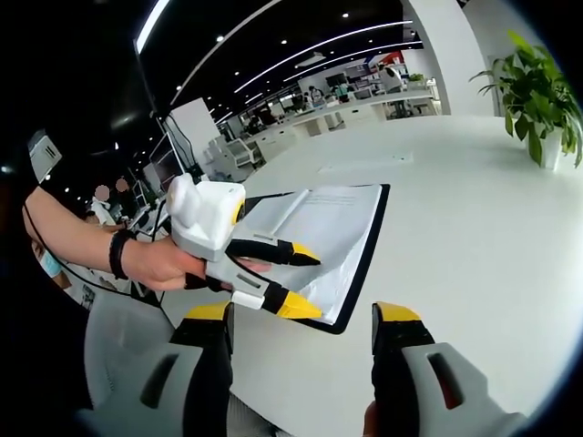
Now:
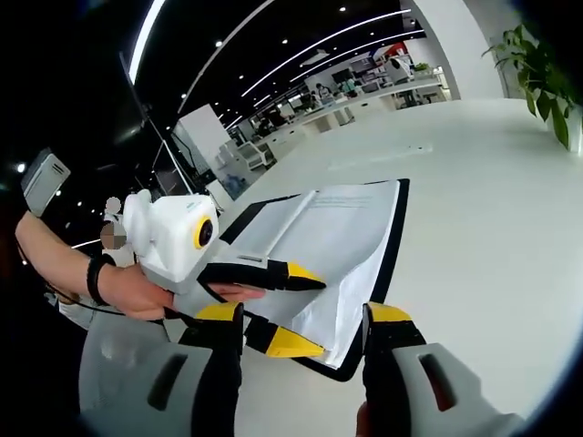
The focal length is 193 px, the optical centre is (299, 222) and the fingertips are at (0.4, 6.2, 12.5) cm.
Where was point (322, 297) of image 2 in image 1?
[318, 271]
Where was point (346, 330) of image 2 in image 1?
[338, 297]
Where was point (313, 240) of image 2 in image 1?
[309, 229]
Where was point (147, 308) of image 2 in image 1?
[173, 276]
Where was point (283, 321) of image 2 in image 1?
[293, 287]
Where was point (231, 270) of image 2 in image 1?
[249, 246]
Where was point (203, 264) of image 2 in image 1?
[230, 239]
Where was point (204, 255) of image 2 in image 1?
[232, 231]
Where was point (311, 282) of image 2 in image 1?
[309, 259]
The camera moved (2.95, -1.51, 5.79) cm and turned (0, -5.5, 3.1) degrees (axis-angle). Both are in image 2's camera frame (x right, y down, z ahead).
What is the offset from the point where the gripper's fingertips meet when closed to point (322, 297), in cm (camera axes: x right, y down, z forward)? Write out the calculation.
Same point in image 1: (318, 271)
Lens distortion: too large to triangulate
Depth by eye ≈ 18.8 cm
Right of the camera ≈ 2.4 cm
Down from the camera ≈ 7.8 cm
From the fingertips = (right, down, depth) − fingertips = (2.4, 7.8, 18.8) − (0.4, 6.2, 12.5) = (2.0, 1.6, 6.3) cm
Would closing now pinch that exact spot? no
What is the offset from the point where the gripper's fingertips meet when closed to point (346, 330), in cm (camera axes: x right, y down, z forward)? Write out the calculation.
Same point in image 1: (338, 297)
Lens distortion: too large to triangulate
Depth by eye ≈ 15.3 cm
Right of the camera ≈ 4.4 cm
Down from the camera ≈ 9.9 cm
From the fingertips = (right, down, depth) − fingertips = (4.4, 9.9, 15.3) − (0.4, 6.2, 12.5) = (4.0, 3.7, 2.8) cm
Would closing now pinch that exact spot? no
